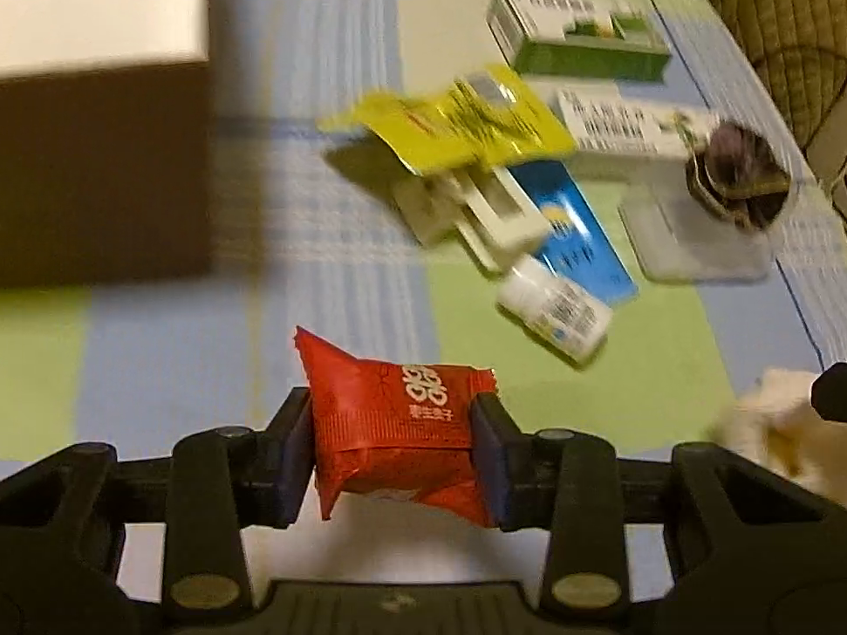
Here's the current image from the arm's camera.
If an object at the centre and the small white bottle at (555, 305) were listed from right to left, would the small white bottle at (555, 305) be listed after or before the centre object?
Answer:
Before.
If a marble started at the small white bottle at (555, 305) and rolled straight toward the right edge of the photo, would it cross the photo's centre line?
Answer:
No.
